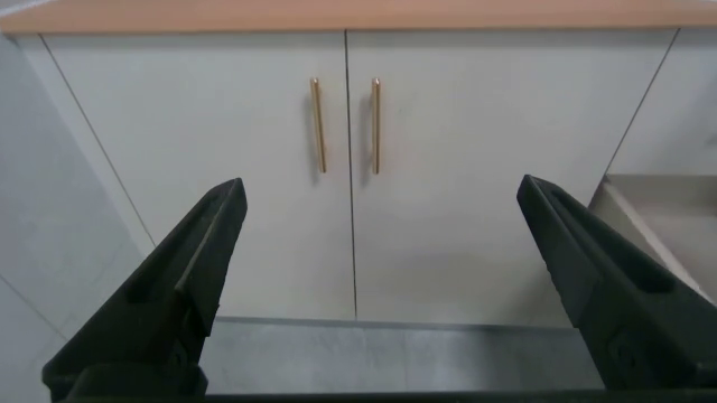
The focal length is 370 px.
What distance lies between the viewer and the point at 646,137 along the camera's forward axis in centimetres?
45.5

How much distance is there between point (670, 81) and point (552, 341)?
2.024 ft

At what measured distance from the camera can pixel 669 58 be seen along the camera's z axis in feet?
1.283

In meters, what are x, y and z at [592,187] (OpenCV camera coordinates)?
(0.328, -0.024, 0.509)

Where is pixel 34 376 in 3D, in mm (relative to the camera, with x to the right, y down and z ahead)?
(-403, 216, 459)

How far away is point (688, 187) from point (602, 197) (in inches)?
8.81

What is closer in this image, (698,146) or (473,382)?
(698,146)

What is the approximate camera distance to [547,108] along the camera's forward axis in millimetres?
435

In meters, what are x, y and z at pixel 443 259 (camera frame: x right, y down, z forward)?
(0.147, 0.092, 0.626)

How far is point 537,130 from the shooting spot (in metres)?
0.455

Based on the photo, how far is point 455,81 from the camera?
0.418 meters

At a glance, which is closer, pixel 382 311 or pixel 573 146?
pixel 573 146

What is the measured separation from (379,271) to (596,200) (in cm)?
35.6

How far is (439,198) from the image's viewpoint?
0.537 m

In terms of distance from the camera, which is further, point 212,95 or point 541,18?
point 212,95

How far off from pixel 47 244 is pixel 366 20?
0.475 metres

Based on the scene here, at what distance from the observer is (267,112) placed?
45.4 centimetres

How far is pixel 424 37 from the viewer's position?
38.8 centimetres

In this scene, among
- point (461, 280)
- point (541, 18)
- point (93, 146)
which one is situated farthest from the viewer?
point (461, 280)

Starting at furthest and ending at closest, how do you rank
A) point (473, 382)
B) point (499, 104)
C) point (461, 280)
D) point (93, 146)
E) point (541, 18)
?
point (473, 382) > point (461, 280) > point (93, 146) > point (499, 104) > point (541, 18)

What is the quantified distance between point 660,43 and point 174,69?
528 millimetres

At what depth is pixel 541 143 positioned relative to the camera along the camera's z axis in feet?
1.532

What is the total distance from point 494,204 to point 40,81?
1.995 ft
